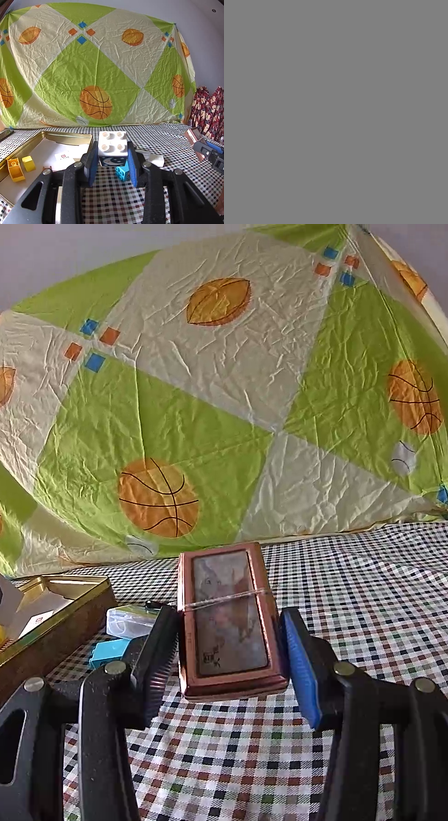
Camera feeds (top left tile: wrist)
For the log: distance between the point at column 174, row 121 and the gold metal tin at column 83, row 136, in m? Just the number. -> 0.601
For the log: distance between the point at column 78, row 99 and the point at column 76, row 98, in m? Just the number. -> 0.013
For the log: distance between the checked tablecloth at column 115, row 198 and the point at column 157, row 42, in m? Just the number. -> 0.745
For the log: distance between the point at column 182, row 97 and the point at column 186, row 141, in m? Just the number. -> 0.355
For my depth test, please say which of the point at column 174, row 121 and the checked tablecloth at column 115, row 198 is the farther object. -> point at column 174, row 121
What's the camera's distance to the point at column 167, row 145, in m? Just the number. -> 0.352
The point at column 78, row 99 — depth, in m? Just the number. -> 0.453
